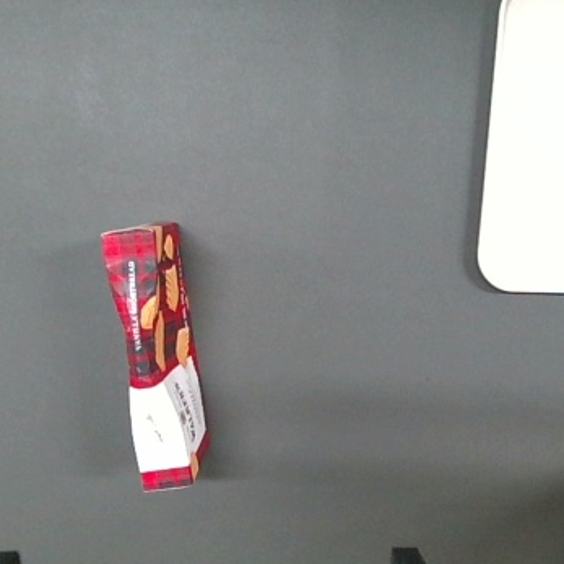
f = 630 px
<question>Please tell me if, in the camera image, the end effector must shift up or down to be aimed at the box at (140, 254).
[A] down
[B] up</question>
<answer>B</answer>
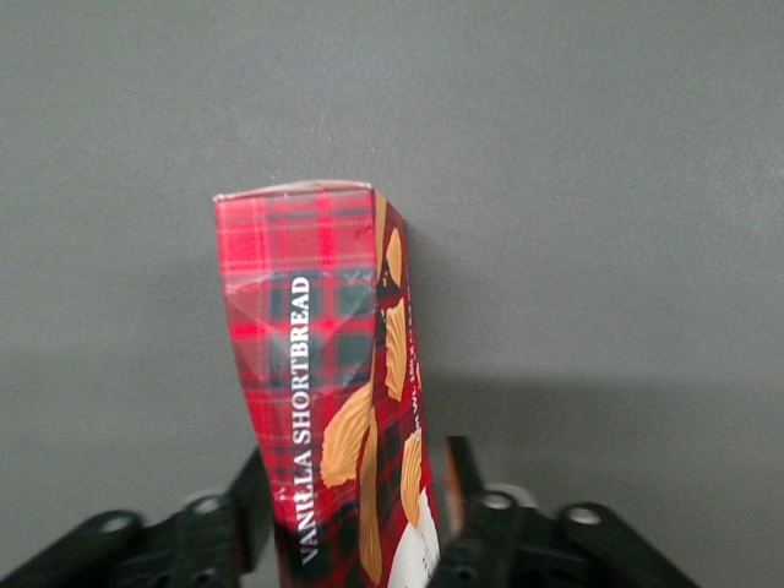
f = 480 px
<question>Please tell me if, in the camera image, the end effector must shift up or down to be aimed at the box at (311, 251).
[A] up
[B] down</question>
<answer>A</answer>
